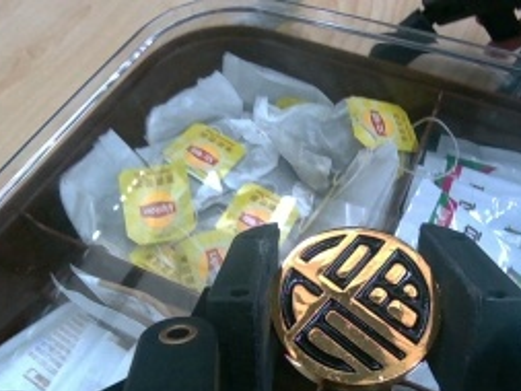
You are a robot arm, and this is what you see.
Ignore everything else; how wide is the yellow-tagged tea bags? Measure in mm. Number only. 27
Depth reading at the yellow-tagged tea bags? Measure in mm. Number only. 183
